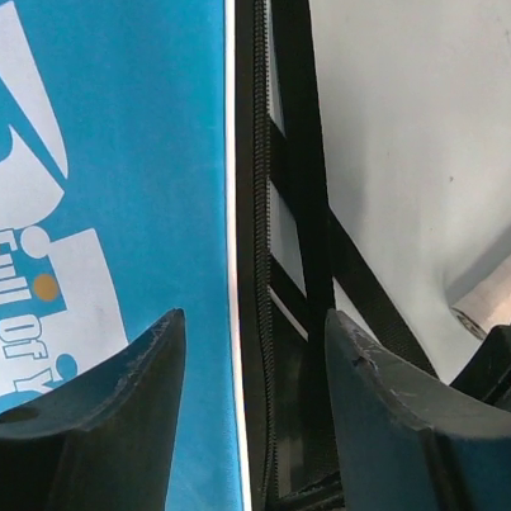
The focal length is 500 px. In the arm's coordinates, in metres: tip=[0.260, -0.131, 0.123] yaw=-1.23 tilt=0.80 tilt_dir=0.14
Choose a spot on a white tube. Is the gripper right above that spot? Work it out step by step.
White tube: at (490, 306)
Going straight down, the gripper lands at: (241, 304)
Gap right in the picture ≈ 0.145 m
Gap up in the picture ≈ -0.019 m
Picture right, in the arm's axes = (cos(yaw), sin(yaw)) = (cos(-1.23), sin(-1.23)) = (0.334, -0.942)
Picture up, in the arm's axes = (-sin(yaw), cos(yaw)) = (0.942, 0.334)
Move = gap right * picture right + gap up * picture up = 0.145 * (0.334, -0.942) + (-0.019) * (0.942, 0.334) = (0.031, -0.143) m
Target = tip + move = (0.260, -0.131) + (0.031, -0.143) = (0.291, -0.274) m
Length of the move = sqrt(0.031^2 + (-0.143)^2) = 0.146 m
Lined up (within 0.02 m)? 0.146 >= 0.02, so no
